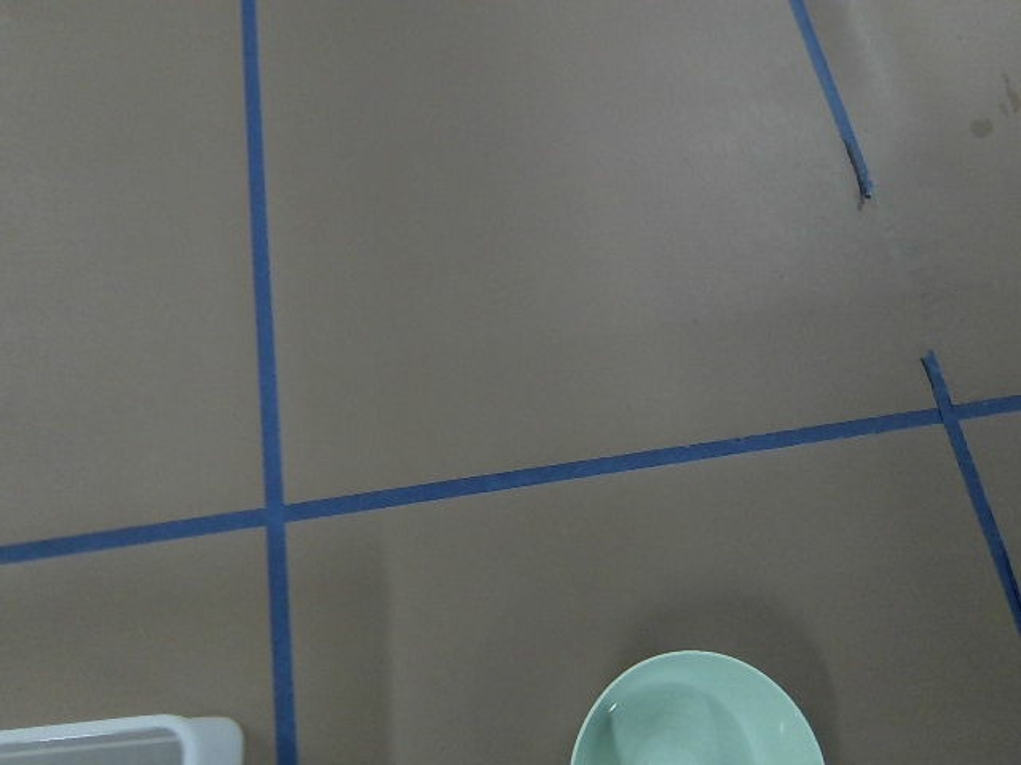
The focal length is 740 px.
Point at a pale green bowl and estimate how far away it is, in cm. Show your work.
Pixel: (686, 708)
Edge pixels: (592, 708), (796, 708)
Span in pixels = 796 - 592 = 204 px
Actual span: about 9.7 cm
Depth = focal length * actual span / span in pixels = 740 * 9.7 / 204 = 35.2 cm
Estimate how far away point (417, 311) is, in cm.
44.2
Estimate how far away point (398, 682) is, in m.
0.38
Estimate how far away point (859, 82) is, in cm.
52.6
